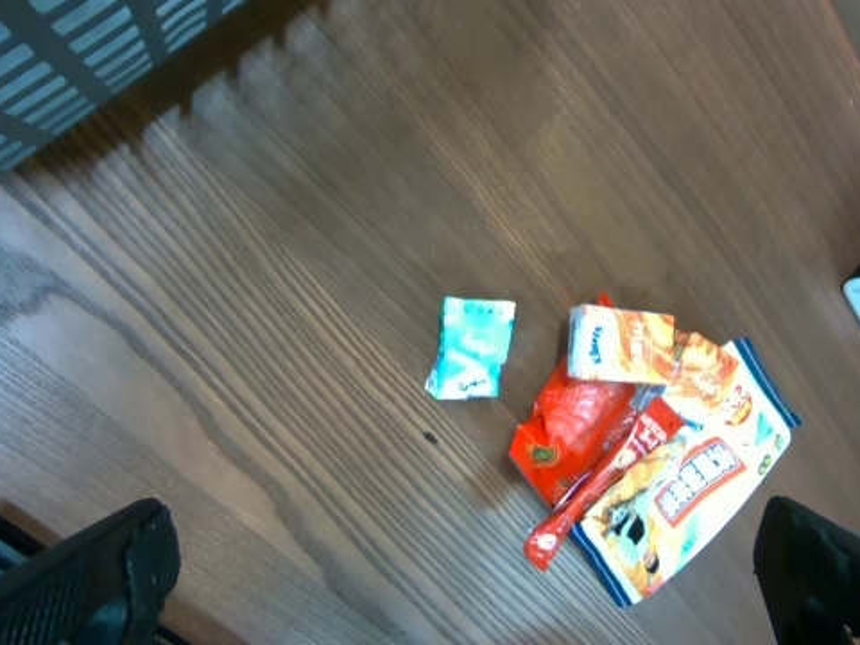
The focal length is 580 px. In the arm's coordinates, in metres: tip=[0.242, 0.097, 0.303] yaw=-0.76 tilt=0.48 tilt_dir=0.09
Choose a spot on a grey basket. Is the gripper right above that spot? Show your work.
Grey basket: at (9, 65)
Spot straight below the gripper: (312, 328)
Error right in the picture ≈ -0.113 m
Error up in the picture ≈ 0.112 m
Picture right, in the arm's axes = (cos(yaw), sin(yaw)) = (cos(-0.76), sin(-0.76)) = (0.725, -0.689)
Picture up, in the arm's axes = (-sin(yaw), cos(yaw)) = (0.689, 0.725)
Move = error right × picture right + error up × picture up = -0.113 × (0.725, -0.689) + 0.112 × (0.689, 0.725) = (-0.005, 0.159) m
Target = tip + move = (0.242, 0.097) + (-0.005, 0.159) = (0.237, 0.256) m
Length of the move = √((-0.005)² + 0.159²) = 0.159 m
Lined up (within 0.02 m)? 0.159 ≥ 0.02, so no
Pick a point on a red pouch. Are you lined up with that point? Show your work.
Red pouch: at (576, 423)
Spot straight below the gripper: (312, 328)
Error right in the picture ≈ 0.184 m
Error up in the picture ≈ -0.072 m
Picture right, in the arm's axes = (cos(yaw), sin(yaw)) = (cos(-0.76), sin(-0.76)) = (0.725, -0.689)
Picture up, in the arm's axes = (-sin(yaw), cos(yaw)) = (0.689, 0.725)
Move = error right × picture right + error up × picture up = 0.184 × (0.725, -0.689) + (-0.072) × (0.689, 0.725) = (0.084, -0.179) m
Target = tip + move = (0.242, 0.097) + (0.084, -0.179) = (0.326, -0.082) m
Length of the move = √(0.084² + (-0.179)²) = 0.198 m
Lined up (within 0.02 m)? 0.198 ≥ 0.02, so no
